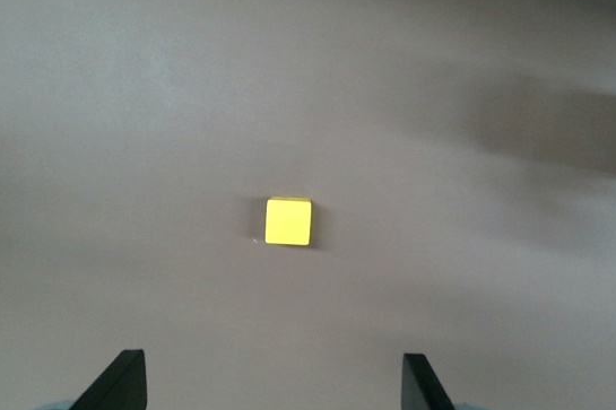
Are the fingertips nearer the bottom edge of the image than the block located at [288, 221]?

yep

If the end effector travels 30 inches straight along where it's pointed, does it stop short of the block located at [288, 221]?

nope

